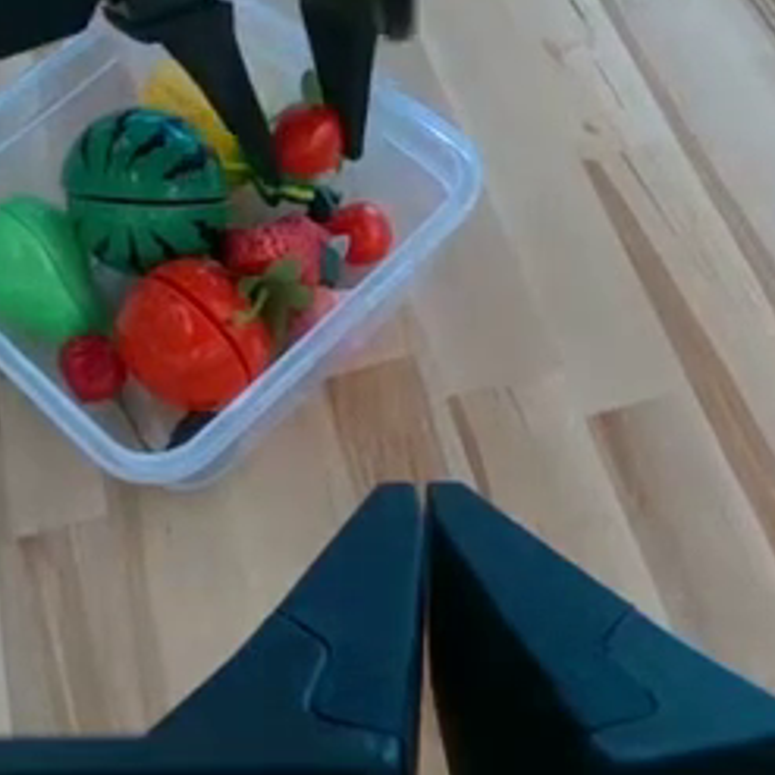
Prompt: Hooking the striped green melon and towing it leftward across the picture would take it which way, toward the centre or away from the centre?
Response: Away from the centre.

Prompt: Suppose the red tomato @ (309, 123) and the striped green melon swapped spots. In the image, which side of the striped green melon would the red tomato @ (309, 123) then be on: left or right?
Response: Left.

